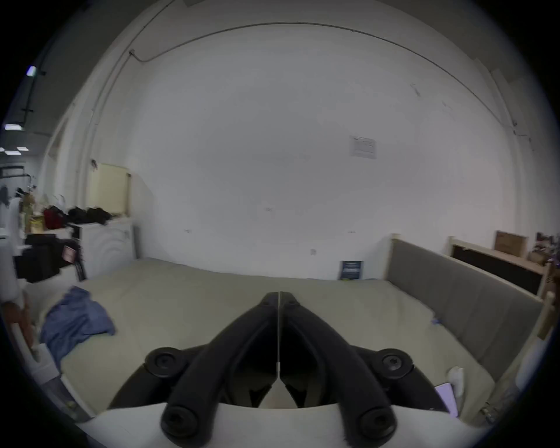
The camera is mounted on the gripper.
[INFO] point 377,225 observed depth: 43.4 inches.
[INFO] lens-to-point 359,193 distance: 43.2 inches.
[INFO] point 162,266 ↔ point 325,282 distance: 48.2 inches.
[INFO] point 162,266 depth (from camera): 41.5 inches.
